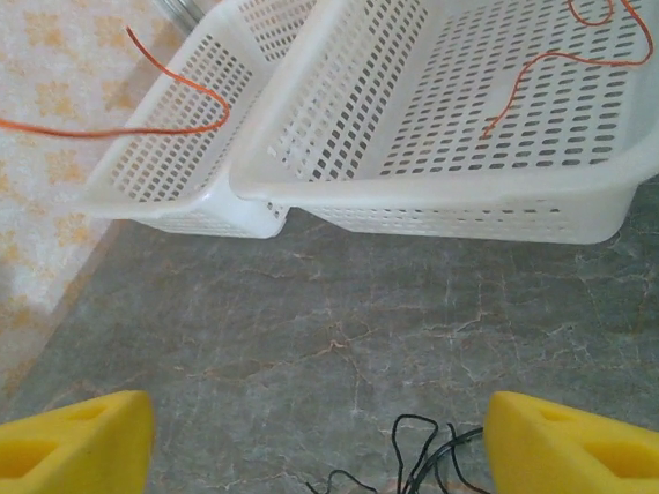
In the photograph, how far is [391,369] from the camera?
28.9 centimetres

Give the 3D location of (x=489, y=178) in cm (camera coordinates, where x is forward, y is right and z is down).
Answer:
(19.2, 6.8, -2.9)

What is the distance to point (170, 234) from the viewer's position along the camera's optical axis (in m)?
0.548

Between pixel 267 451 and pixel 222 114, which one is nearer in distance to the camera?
pixel 267 451

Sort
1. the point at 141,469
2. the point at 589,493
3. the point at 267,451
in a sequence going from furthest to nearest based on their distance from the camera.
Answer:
the point at 267,451
the point at 141,469
the point at 589,493

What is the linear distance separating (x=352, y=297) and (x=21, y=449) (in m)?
0.277

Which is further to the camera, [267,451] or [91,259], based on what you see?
[91,259]

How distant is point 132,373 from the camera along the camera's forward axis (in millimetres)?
440

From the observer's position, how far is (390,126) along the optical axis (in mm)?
408

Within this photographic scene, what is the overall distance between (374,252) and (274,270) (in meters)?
0.101

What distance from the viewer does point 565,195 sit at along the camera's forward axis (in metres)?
0.172

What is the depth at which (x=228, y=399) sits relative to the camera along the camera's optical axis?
352 millimetres

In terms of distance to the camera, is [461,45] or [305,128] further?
[461,45]

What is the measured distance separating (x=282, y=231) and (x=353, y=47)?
0.176 m

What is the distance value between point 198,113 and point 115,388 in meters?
0.345

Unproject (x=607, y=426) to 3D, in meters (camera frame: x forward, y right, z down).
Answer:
(0.075, 0.046, 0.030)

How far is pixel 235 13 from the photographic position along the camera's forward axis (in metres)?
0.588

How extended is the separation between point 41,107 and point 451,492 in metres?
0.687

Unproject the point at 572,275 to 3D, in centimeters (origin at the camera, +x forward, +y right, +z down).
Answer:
(25.9, 13.8, 1.6)

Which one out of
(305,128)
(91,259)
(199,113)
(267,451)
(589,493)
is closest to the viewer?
(589,493)

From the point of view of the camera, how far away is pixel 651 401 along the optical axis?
209mm

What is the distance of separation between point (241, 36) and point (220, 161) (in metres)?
0.183

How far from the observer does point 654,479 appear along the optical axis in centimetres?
6.2
